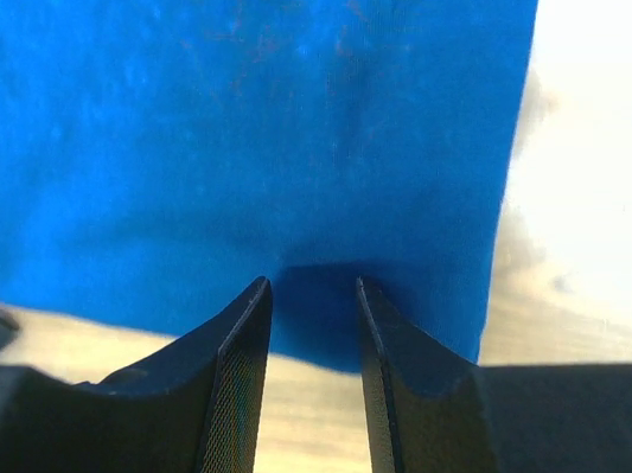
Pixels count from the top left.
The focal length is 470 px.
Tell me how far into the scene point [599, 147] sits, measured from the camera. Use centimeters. 12.0 centimeters
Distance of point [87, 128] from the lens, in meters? 0.157 meters
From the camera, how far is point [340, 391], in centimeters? 17.2 centimeters
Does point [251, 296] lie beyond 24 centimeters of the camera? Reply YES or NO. NO
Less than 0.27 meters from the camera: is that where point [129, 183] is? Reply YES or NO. YES
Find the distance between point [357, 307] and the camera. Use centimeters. 14.7 centimeters
